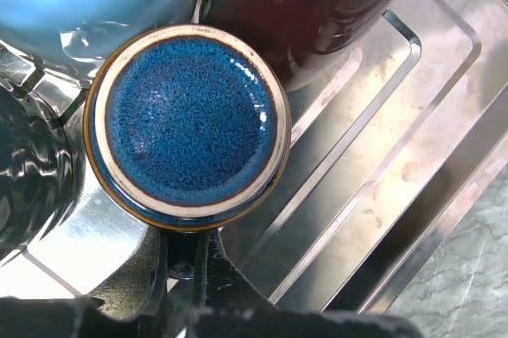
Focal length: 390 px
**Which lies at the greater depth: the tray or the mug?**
the tray

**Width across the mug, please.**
53 mm

